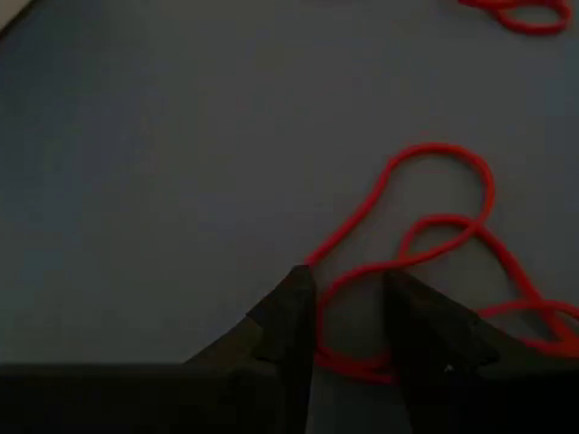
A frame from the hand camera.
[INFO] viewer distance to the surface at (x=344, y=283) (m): 0.11
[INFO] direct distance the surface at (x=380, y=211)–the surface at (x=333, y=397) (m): 0.05
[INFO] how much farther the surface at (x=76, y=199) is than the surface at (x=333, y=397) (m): 0.03
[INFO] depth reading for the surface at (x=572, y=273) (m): 0.10
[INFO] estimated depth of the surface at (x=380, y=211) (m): 0.11
